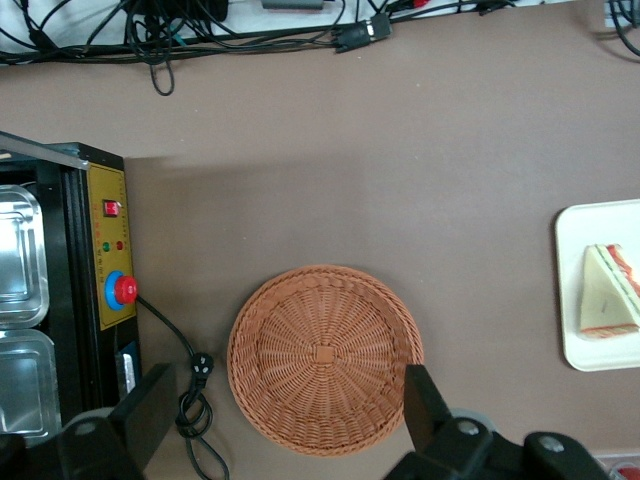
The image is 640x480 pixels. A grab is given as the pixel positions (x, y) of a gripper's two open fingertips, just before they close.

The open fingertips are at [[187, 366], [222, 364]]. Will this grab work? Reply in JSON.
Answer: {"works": true}

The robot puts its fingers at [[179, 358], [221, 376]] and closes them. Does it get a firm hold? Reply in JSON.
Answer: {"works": true}

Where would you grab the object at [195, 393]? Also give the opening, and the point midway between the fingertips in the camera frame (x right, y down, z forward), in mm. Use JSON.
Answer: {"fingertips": [[184, 373], [219, 376]], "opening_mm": 58, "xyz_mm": [-197, 211, 631]}

